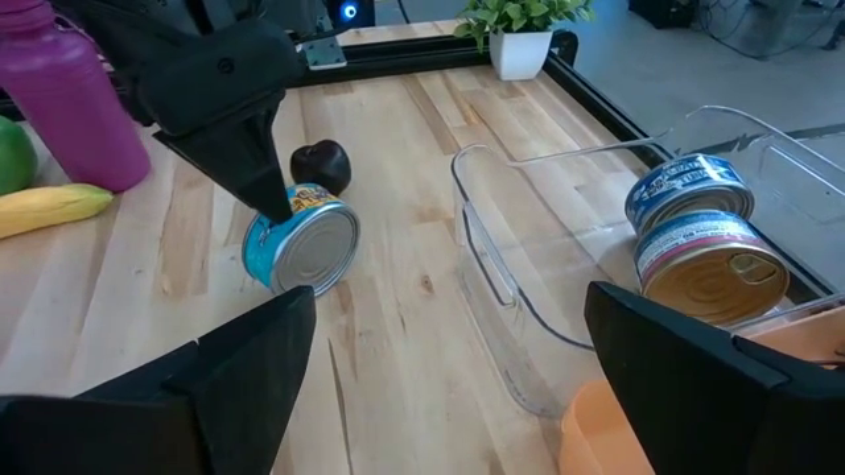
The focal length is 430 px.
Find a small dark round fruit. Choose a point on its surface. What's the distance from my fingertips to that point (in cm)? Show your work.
Where the fingertips would meet: pixel (462, 307), depth ≈ 10.9 cm
Small dark round fruit: pixel (321, 165), depth ≈ 38.5 cm
Forward = object depth − fingertip depth = 38.5 − 10.9 = 27.6 cm
Right of the fingertips ≈ -9.9 cm
Down from the fingertips ≈ -8.0 cm
Total distance = √(forward² + right² + down²) = √(27.6² + (-9.9)² + (-8.0)²) = 30.4 cm
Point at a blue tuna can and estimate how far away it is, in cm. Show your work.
Pixel: (300, 250)
Opposite edges: (269, 287), (335, 196)
Size in pixels = √((335 − 269)² + (287 − 196)²) = 112 px
Real size ≈ 7.6 cm
Depth = focal length × real size ÷ size in pixels = 430 × 7.6 ÷ 112 = 29.2 cm
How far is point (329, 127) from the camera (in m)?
0.514
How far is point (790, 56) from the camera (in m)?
2.700
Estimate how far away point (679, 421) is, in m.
0.076
